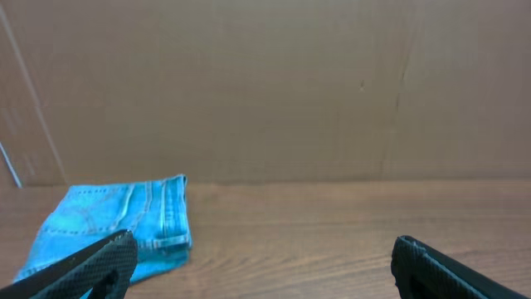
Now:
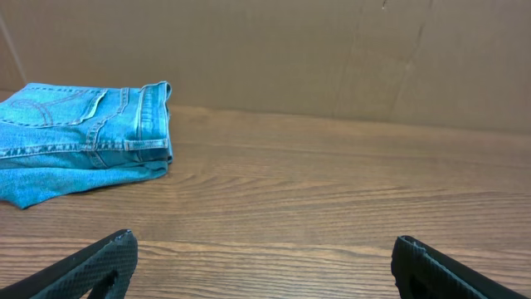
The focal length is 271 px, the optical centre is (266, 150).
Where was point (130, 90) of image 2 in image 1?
[153, 183]
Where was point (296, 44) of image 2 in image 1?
[290, 126]
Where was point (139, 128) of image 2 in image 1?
[165, 227]
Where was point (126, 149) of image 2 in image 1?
[155, 247]
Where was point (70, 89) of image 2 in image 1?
[105, 188]
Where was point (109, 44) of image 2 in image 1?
[133, 141]
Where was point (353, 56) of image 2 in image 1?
[341, 130]
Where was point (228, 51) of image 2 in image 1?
[232, 137]
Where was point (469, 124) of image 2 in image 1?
[455, 174]
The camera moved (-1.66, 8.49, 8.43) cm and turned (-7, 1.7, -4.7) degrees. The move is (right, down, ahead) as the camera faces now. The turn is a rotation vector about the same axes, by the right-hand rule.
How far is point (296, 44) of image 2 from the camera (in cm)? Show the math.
In image 1: (290, 126)
Lens distortion: small
Corrected for the turn = (290, 126) rotated by (7, -1.7, 4.7) degrees = (286, 94)
Parallax in y = 94 - 44 = 50 px
Pixels from centre = 94 - 150 = -56 px
Depth = (focal length × move down - pixels from centre × move ahead) / parallax = (271 × 8.49 - (-56) × 8.43) / 50 = (2300.79 - (-472.08)) / 50 = 2772.87 / 50 = 55.5 cm
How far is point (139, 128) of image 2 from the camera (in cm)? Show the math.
In image 1: (165, 227)
Lens distortion: small
Corrected for the turn = (165, 227) rotated by (7, -1.7, 4.7) degrees = (154, 184)
Parallax in y = 184 - 128 = 56 px
Pixels from centre = 184 - 150 = 34 px
Depth = (focal length × move down - pixels from centre × move ahead) / parallax = (271 × 8.49 - 34 × 8.43) / 56 = (2300.79 - 286.62) / 56 = 2014.17 / 56 = 36.0 cm
